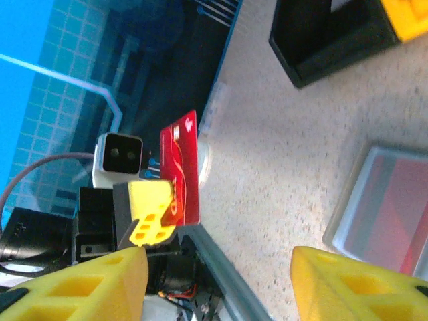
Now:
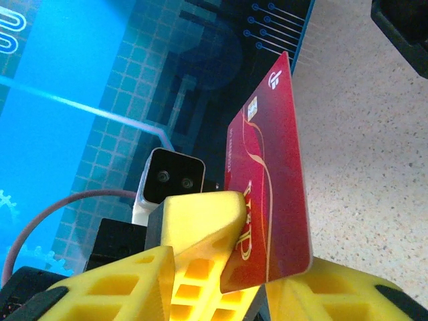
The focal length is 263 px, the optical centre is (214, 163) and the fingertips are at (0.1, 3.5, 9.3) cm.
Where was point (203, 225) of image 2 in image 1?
[153, 197]
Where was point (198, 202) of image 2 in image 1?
[148, 186]
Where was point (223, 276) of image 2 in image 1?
[162, 219]
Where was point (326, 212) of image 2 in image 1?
[240, 170]
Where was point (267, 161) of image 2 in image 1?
[183, 170]
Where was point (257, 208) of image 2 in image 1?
[179, 192]
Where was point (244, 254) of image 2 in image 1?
[173, 212]
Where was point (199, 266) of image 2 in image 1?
[150, 216]
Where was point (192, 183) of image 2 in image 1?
[134, 156]
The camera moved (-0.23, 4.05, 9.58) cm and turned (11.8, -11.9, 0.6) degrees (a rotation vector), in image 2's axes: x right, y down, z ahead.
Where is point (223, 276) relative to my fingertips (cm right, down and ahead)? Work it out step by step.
Same point in image 1: (162, 219)
Lens distortion: small
Corrected for the turn = (162, 219) rotated by (-11.8, 11.9, -0.6) degrees = (217, 278)
Disparity in x = 217 − 223 = -6 px, too small to triangulate
Depth ≈ 10.0 cm
Right of the camera = (x − centre x) × depth ÷ focal length = (223 − 214) × 10.0 ÷ 263 = 0.3 cm
Down from the camera = (y − centre y) × depth ÷ focal length = (276 − 163) × 10.0 ÷ 263 = 4.3 cm
Offset = (right, down, depth) − fingertips = (0.3, 4.3, 10.0) − (0.1, 3.5, 9.3) = (0.2, 0.8, 0.7) cm
Between the fingers? maybe
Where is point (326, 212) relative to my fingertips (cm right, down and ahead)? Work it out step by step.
Same point in image 1: (240, 170)
Lens distortion: small
Corrected for the turn = (240, 170) rotated by (-11.8, 11.9, -0.6) degrees = (299, 226)
Disparity in x = 299 − 326 = -27 px
Pixels from centre = 299 − 214 = 85 px
Depth = (focal length × move right − pixels from centre × move ahead) ÷ disparity = (263 × (-0.23) − 85 × 9.58) ÷ (-27) = (-60.49 − 814.3) ÷ (-27) = -874.79 ÷ (-27) = 32.4 cm
Right of the camera = (x − centre x) × depth ÷ focal length = (326 − 214) × 32.4 ÷ 263 = 13.8 cm
Down from the camera = (y − centre y) × depth ÷ focal length = (212 − 163) × 32.4 ÷ 263 = 6.0 cm
Offset = (right, down, depth) − fingertips = (13.8, 6.0, 32.4) − (0.1, 3.5, 9.3) = (13.7, 2.5, 23.1) cm
Between the fingers? no
